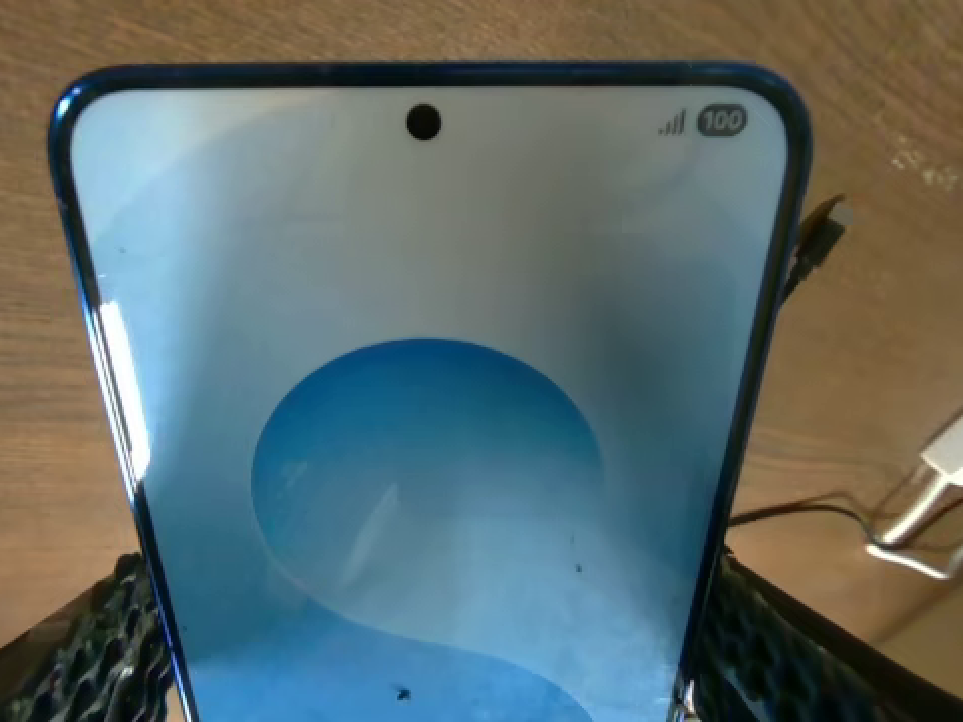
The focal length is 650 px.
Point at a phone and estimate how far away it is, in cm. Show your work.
Pixel: (432, 263)
Edges: (104, 394), (754, 391)
Span in the image = sqrt((754 - 104)^2 + (394 - 391)^2) = 650 px
Actual span ≈ 7.6 cm
Depth = focal length * actual span / span in the image = 650 * 7.6 / 650 = 7.6 cm
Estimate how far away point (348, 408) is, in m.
0.077
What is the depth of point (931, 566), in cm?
62.2
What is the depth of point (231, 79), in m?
0.063
